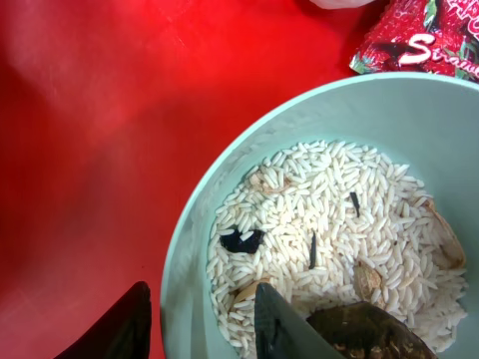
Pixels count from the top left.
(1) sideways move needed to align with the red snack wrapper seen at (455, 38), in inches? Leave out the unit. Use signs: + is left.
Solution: -3.5
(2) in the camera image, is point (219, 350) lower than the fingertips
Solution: yes
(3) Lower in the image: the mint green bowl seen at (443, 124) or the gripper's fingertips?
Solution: the gripper's fingertips
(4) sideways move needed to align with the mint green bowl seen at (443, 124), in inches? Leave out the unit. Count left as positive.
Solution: -2.7
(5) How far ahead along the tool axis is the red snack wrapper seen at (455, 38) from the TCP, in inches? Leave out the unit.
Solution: 2.0
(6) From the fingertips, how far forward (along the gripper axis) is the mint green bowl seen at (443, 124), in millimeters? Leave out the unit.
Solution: 17
